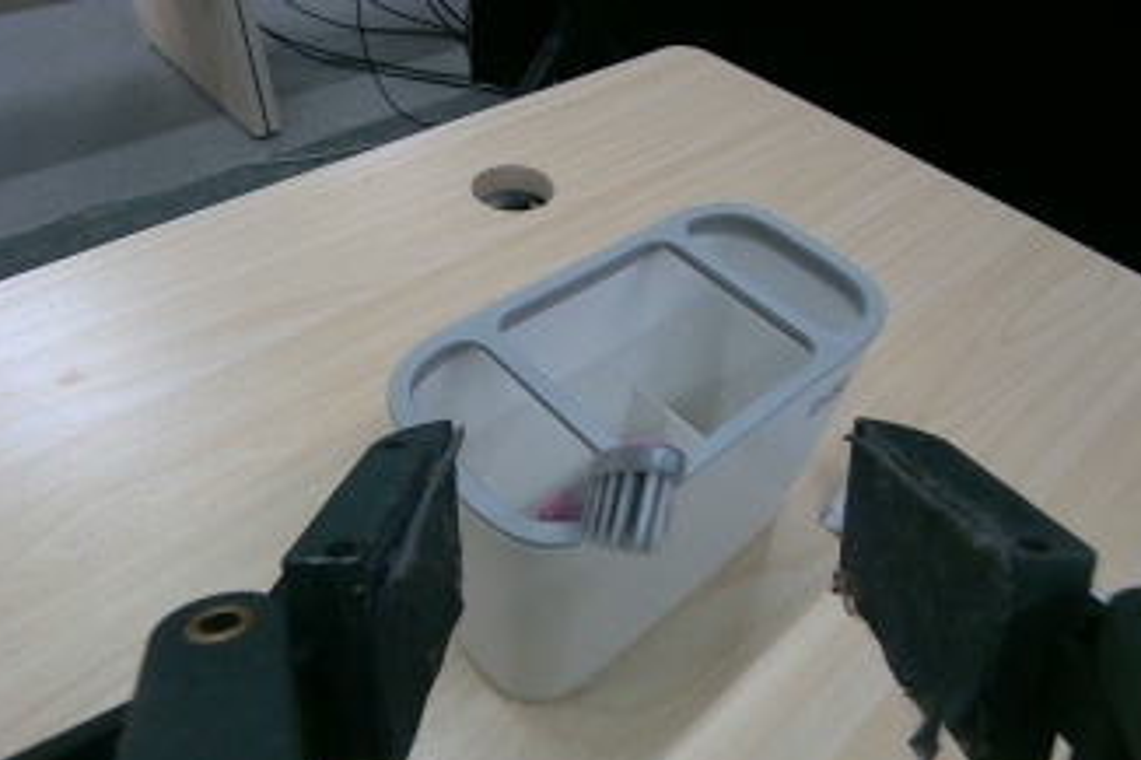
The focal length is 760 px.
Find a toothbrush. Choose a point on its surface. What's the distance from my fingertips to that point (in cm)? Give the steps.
Where the fingertips would meet: pixel (664, 463), depth ≈ 11.2 cm
Toothbrush: pixel (635, 492), depth ≈ 16.8 cm
Forward = object depth - fingertip depth = 16.8 - 11.2 = 5.6 cm
Right of the fingertips ≈ -0.1 cm
Down from the fingertips ≈ 1.0 cm
Distance = √(forward² + right² + down²) = √(5.6² + (-0.1)² + 1.0²) = 5.7 cm
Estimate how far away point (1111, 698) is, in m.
0.060
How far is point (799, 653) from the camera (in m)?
0.280
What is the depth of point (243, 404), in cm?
32.9
